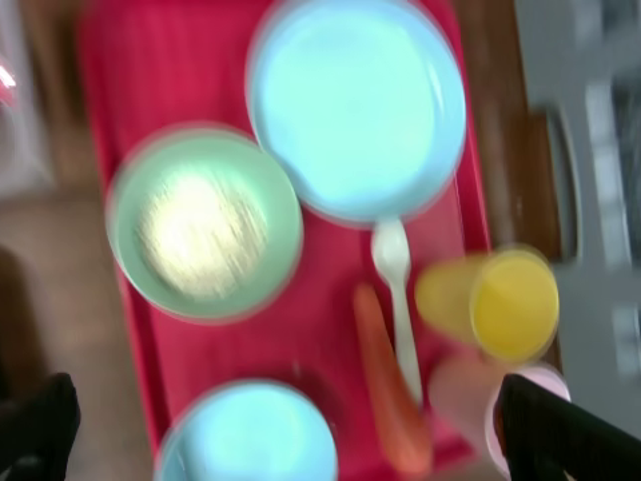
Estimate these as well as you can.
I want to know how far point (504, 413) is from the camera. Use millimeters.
95mm.
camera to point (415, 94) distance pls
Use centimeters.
37.4cm.
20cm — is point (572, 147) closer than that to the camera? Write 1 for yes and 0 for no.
0
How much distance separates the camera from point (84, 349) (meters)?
0.287m.
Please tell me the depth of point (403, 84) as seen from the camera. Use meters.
0.370m.
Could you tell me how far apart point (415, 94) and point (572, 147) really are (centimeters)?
14.6cm.
